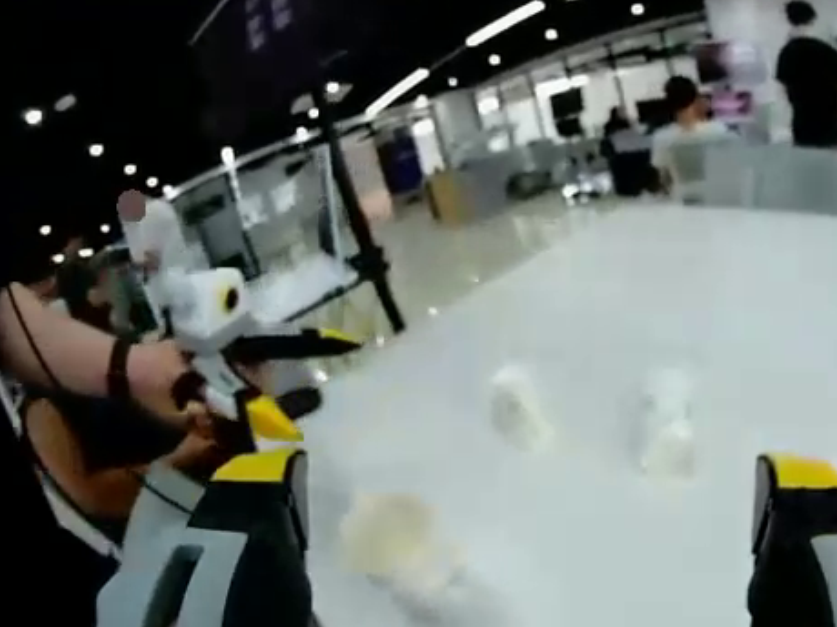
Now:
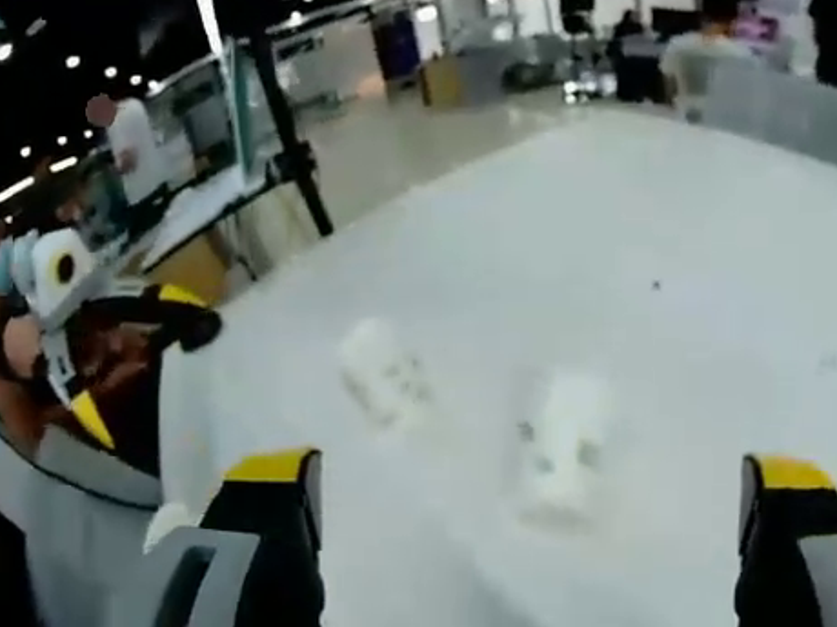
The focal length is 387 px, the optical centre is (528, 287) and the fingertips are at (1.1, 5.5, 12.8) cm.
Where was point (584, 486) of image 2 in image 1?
[692, 431]
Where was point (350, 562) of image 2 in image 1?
[521, 534]
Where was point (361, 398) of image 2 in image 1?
[505, 424]
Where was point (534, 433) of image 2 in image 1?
[652, 404]
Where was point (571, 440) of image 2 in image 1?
[678, 403]
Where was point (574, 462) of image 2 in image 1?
[683, 416]
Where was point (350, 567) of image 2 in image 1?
[525, 539]
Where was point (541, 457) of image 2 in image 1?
[662, 416]
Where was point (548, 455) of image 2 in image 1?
[667, 412]
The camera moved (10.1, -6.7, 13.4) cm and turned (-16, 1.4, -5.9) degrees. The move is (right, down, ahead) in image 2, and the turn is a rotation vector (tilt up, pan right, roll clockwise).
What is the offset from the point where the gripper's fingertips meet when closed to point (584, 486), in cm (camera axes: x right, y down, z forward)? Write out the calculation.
Match in image 1: (692, 431)
Lens distortion: large, but it has little effect on this depth
Corrected for the turn = (692, 431) rotated by (16, -1.4, 5.9) degrees = (662, 330)
Parallax in y = 330 - 486 = -156 px
Pixels from centre = 330 - 287 = 43 px
Depth = (focal length × move down - pixels from centre × move ahead) / parallax = (387 × (-6.7) - 43 × 13.4) / (-156) = (-2592.9 - 576.2) / (-156) = -3169.1 / (-156) = 20.3 cm
Right of the camera ≈ 3.3 cm
Down from the camera ≈ 11.7 cm
Offset = (right, down, depth) - fingertips = (3.3, 11.7, 20.3) - (1.1, 5.5, 12.8) = (2.2, 6.2, 7.5) cm
Between the fingers? no
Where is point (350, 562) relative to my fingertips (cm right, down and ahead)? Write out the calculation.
Match in image 1: (521, 534)
Lens distortion: too large to triangulate
Estimated depth ≈ 20.6 cm
Right of the camera ≈ -13.0 cm
Down from the camera ≈ 20.1 cm
Offset = (right, down, depth) - fingertips = (-13.0, 20.1, 20.6) - (1.1, 5.5, 12.8) = (-14.1, 14.6, 7.8) cm
Between the fingers? no
